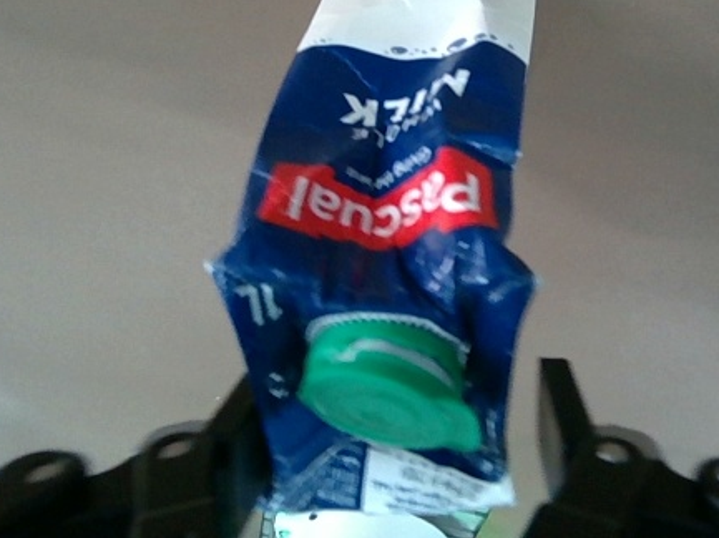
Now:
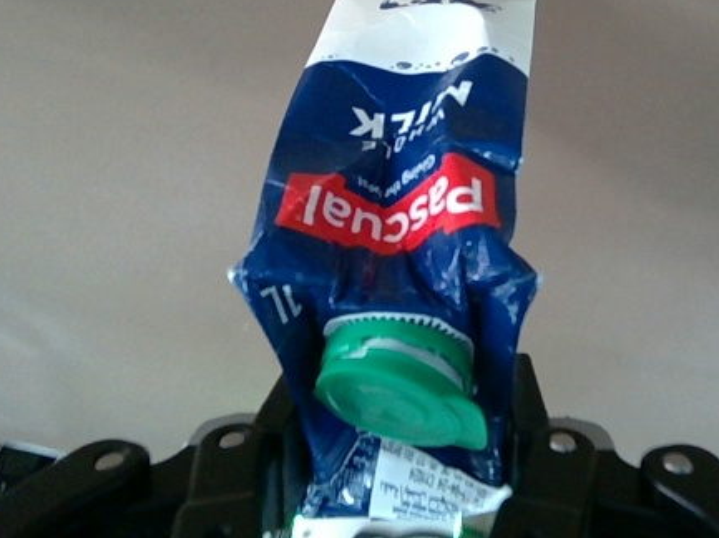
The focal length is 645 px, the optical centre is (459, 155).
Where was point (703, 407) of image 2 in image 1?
hidden
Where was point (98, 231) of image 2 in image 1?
[54, 306]
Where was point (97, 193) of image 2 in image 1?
[49, 268]
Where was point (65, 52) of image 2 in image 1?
[5, 125]
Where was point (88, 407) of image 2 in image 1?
hidden
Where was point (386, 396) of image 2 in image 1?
moved
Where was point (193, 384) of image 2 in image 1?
hidden
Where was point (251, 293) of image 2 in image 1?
on the gripper
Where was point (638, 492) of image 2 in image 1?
on the gripper
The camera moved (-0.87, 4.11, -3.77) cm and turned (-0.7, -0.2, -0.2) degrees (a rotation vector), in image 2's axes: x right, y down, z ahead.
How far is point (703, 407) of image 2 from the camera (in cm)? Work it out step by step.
Same point in image 1: hidden, so can't triangulate
Estimated depth ≈ 53.7 cm
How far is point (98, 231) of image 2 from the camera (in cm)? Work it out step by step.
Same point in image 1: (54, 306)
Lens distortion: small
Without the rotation = (54, 306) rotated by (0.7, 0.2, 0.2) degrees = (58, 296)
Shift in y = 296 - 231 = 65 px
Pixels from centre = 296 - 155 = 141 px
Depth = (focal length * move down - pixels from centre * move ahead) / shift = (645 * 4.11 - 141 * (-3.77)) / 65 = (2650.95 - (-531.57)) / 65 = 3182.52 / 65 = 49.0 cm
